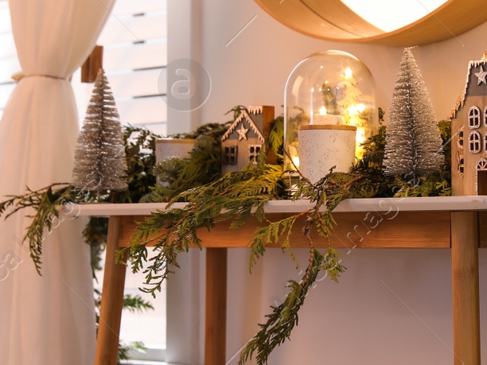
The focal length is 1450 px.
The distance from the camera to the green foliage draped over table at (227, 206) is 225 centimeters.
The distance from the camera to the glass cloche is 239 centimeters.
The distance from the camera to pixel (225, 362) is 280 centimeters.
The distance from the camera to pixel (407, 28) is 247 centimeters.
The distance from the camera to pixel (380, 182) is 227 centimeters.
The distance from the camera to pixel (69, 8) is 272 centimeters.
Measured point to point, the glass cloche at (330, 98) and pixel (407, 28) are 20 centimeters apart.
